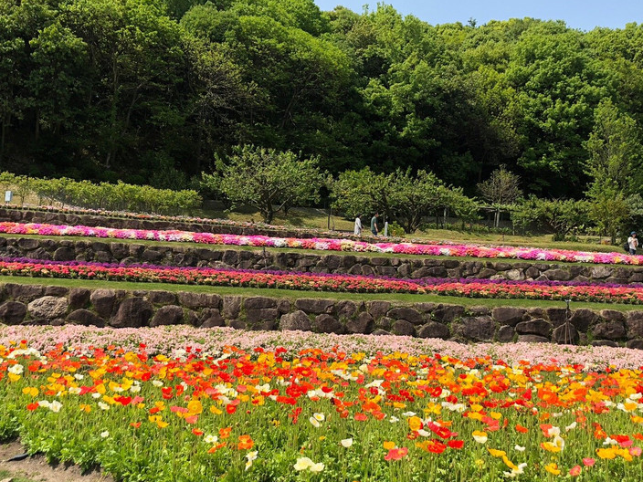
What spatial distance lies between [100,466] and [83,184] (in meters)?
27.9

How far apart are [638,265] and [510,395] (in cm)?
1539

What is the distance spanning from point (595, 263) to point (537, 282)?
344 cm

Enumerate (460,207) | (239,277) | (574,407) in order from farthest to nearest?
(460,207), (239,277), (574,407)

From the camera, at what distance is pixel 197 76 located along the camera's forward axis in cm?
4313

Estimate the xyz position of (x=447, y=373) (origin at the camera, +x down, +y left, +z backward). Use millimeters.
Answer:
(1222, -1161, -5599)

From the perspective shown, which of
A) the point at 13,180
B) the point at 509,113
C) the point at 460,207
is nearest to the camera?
the point at 13,180

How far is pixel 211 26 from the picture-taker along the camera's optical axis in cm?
4693

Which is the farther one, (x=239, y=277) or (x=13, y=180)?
(x=13, y=180)

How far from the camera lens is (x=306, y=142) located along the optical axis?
46.2 metres

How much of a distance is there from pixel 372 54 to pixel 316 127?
11.5 metres

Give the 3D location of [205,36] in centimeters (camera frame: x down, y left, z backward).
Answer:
(-1491, 852, -4621)

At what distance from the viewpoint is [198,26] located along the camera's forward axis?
155ft

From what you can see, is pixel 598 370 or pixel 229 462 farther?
pixel 598 370

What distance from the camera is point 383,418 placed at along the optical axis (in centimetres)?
430

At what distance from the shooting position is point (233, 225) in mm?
25286

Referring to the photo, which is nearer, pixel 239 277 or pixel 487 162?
pixel 239 277

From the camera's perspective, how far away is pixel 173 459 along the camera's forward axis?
11.7 ft

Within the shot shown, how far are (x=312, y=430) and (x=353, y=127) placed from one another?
46.5 metres

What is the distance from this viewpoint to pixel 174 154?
1790 inches

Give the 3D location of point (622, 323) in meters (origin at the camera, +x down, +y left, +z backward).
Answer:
(1.47, -5.33, -10.89)

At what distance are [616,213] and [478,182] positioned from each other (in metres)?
17.5

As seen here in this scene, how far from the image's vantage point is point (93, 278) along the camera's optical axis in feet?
41.5
